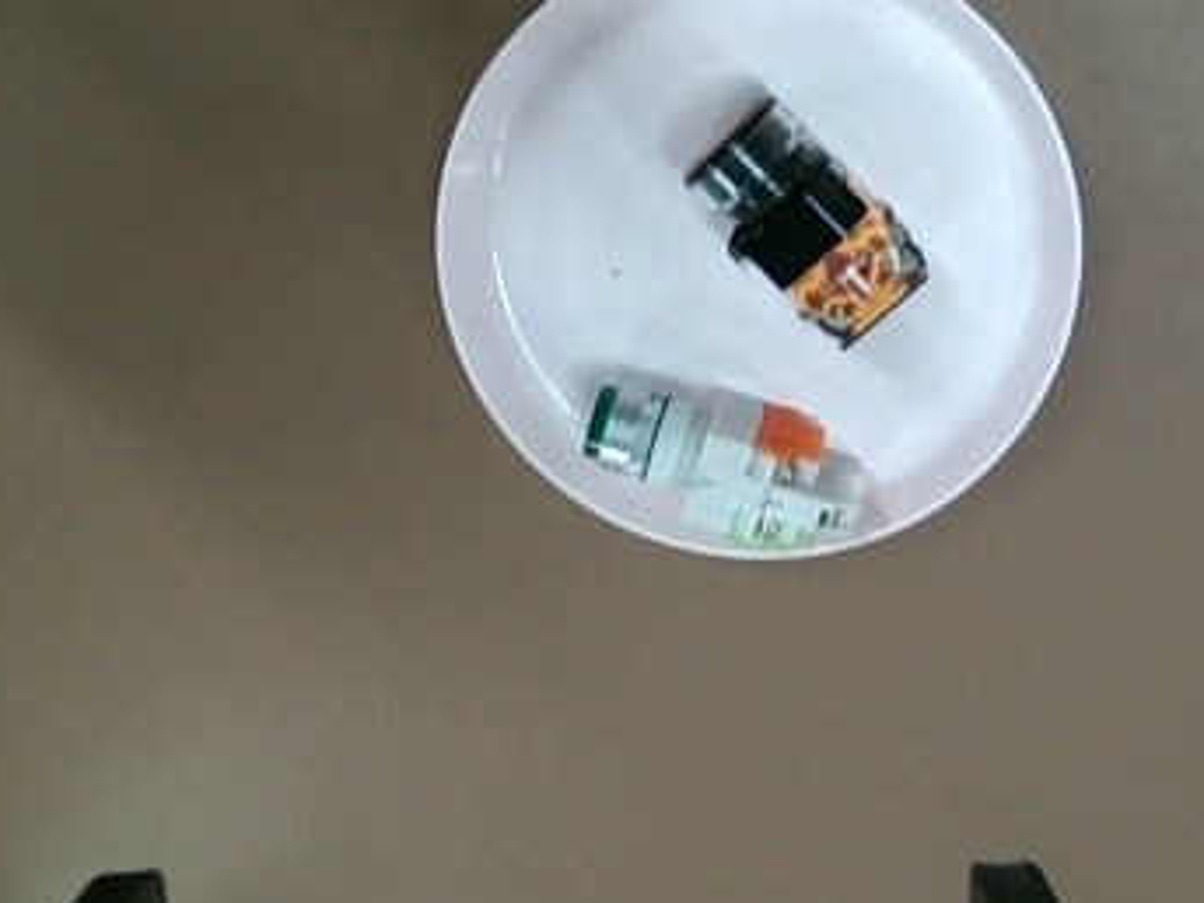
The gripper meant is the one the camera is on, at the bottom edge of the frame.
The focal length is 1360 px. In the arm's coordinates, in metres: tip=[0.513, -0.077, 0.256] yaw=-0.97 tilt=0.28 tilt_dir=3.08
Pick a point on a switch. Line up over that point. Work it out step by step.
Switch: at (810, 218)
Going straight down, the gripper lands at: (766, 311)
Offset right in the image ≈ 0.013 m
Offset up in the image ≈ 0.036 m
Image right, in the arm's axes = (cos(yaw), sin(yaw)) = (cos(-0.97), sin(-0.97)) = (0.565, -0.825)
Image up, in the arm's axes = (-sin(yaw), cos(yaw)) = (0.825, 0.565)
Move = offset right × image right + offset up × image up = 0.013 × (0.565, -0.825) + 0.036 × (0.825, 0.565) = (0.037, 0.010) m
Goal = tip + move = (0.513, -0.077) + (0.037, 0.010) = (0.550, -0.067) m
Distance to move = √(0.037² + 0.010²) = 0.038 m
Lined up before moving (within 0.02 m)? 0.038 ≥ 0.02, so no
